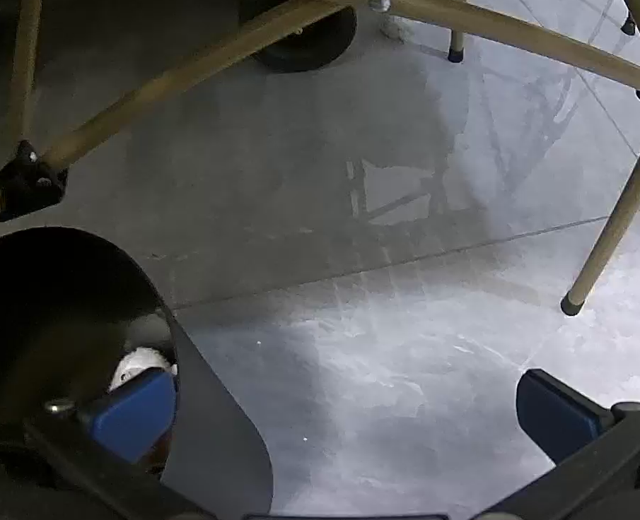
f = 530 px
**Depth of the point at (437, 193) from the viewer? (Unit: m) Tell me briefly.**
The point at (437, 193) lies at roughly 0.611 m from the camera.

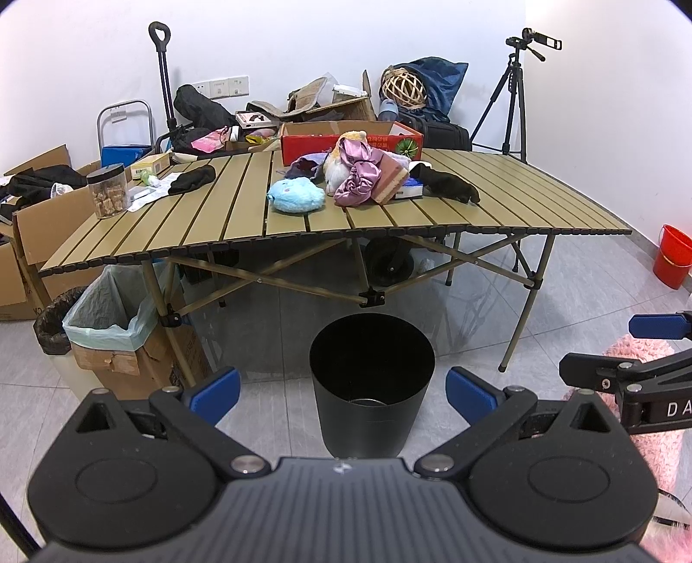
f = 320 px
**Depth of the point at (392, 250) from the viewer? (Unit: m) Tell me briefly.**
The point at (392, 250) lies at roughly 1.071 m from the camera.

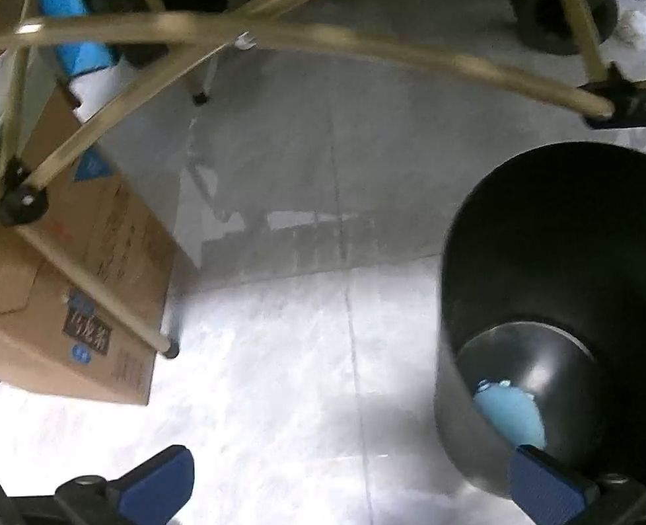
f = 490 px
**Depth of the point at (431, 133) from the viewer? (Unit: m) Tell me briefly.**
The point at (431, 133) lies at roughly 0.653 m from the camera.

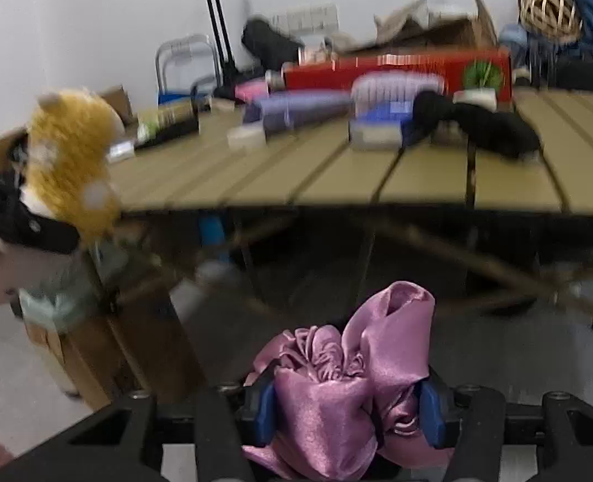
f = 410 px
**Depth of the point at (113, 96) from the viewer? (Unit: m) Tell me briefly.**
The point at (113, 96) lies at roughly 1.626 m from the camera.

